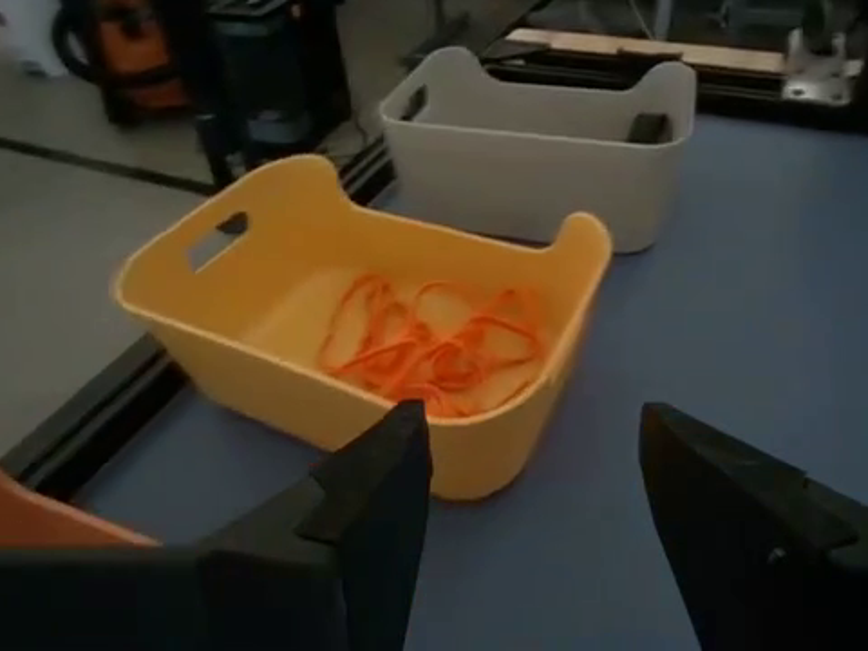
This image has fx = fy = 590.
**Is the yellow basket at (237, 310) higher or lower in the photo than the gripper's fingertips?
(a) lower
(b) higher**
b

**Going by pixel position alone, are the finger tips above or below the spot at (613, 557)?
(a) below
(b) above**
b

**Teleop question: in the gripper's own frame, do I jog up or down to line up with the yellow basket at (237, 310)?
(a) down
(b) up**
a

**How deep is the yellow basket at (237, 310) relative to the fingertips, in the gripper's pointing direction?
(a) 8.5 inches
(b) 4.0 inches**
a

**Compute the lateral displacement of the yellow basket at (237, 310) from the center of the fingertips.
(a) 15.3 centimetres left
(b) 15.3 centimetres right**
a

